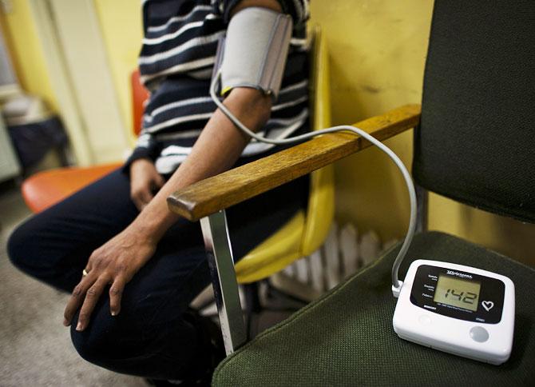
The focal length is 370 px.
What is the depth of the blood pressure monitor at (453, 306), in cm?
48.2
